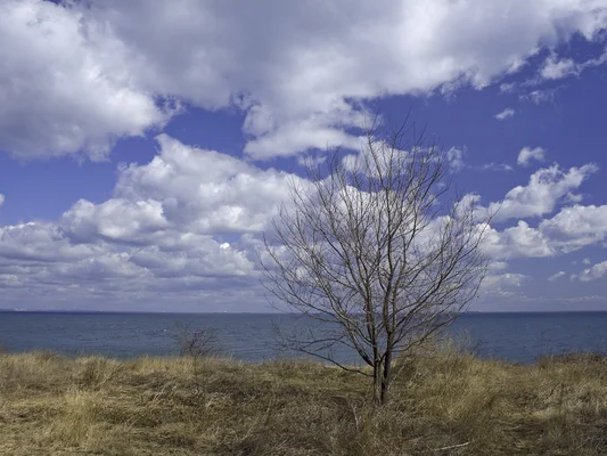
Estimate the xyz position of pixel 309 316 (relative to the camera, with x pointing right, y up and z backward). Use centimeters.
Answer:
(10, -158, -1003)

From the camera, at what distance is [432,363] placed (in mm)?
13356

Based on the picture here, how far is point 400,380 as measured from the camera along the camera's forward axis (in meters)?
12.3

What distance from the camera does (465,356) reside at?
14.6 m

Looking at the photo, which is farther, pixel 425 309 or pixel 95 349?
pixel 95 349

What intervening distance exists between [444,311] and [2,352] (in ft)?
70.2

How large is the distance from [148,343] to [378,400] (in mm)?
38747

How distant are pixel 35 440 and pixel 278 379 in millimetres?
6418

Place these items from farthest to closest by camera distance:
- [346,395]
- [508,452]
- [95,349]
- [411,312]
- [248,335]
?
[248,335] > [95,349] > [346,395] > [411,312] > [508,452]

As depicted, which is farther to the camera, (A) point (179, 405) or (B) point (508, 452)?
(A) point (179, 405)

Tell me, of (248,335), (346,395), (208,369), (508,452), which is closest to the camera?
(508,452)

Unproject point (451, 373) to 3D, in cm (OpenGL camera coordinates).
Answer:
(339, -333, -1294)

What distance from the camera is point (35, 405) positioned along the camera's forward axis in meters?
9.41

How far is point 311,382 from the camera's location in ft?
42.8

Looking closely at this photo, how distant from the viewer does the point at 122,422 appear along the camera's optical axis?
8.64 m

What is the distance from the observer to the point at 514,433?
28.7ft

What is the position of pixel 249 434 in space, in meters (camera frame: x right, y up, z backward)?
(-0.72, -2.77, -7.52)

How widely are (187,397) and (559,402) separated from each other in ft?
22.6

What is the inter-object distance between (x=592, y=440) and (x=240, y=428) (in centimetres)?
484

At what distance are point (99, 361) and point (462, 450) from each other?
11269 mm

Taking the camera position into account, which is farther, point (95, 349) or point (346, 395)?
point (95, 349)

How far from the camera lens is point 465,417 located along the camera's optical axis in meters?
8.86

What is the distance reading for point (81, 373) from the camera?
13.4 m
